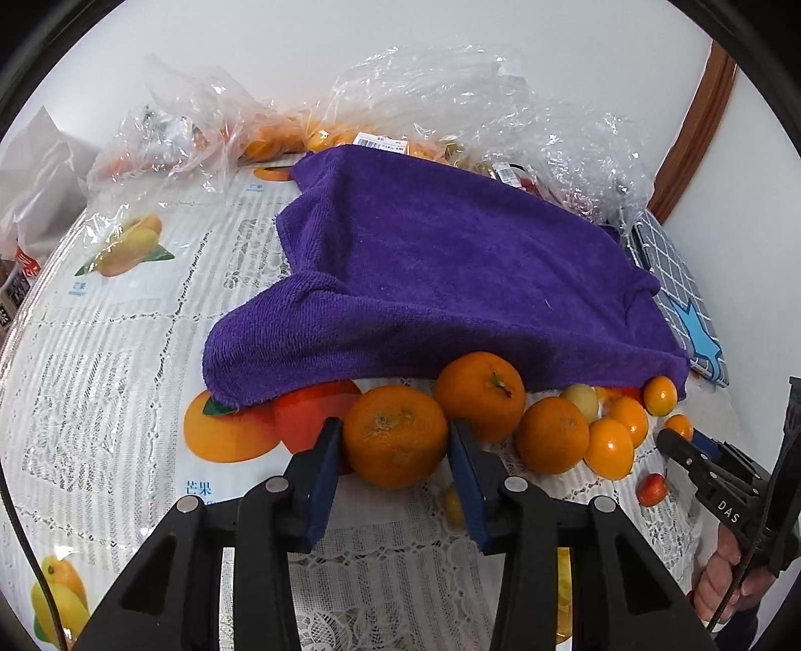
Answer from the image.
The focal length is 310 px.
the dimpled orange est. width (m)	0.037
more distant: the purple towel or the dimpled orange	purple towel
